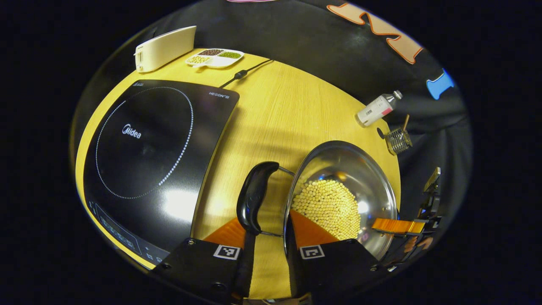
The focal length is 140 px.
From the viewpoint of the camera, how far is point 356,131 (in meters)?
0.333

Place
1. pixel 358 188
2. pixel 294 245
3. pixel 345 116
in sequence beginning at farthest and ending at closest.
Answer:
pixel 345 116, pixel 358 188, pixel 294 245

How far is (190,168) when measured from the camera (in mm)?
133

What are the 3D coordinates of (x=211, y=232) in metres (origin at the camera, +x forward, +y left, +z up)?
(0.150, 0.085, -0.125)

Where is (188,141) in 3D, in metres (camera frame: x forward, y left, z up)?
(0.142, 0.100, 0.019)

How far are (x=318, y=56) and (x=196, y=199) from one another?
0.515 m

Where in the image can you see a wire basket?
(398, 140)

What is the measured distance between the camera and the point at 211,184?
179 mm

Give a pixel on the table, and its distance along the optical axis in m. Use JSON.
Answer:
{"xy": [279, 115], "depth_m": 0.267}

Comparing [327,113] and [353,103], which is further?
[353,103]

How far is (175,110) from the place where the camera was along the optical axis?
148mm

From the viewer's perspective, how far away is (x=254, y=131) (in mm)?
234

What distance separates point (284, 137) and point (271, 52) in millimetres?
367

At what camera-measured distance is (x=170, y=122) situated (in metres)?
0.140

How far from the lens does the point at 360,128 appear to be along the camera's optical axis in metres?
0.349

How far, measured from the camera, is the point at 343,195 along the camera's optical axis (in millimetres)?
219

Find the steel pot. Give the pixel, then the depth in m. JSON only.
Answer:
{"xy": [345, 169], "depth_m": 0.221}

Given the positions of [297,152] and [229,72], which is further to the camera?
[229,72]

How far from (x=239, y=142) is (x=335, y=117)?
271 millimetres

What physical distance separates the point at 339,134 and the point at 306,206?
216 mm

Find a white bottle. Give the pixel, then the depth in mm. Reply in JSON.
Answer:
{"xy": [376, 110], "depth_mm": 287}

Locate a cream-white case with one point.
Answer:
(164,48)

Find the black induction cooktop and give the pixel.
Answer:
(148,148)
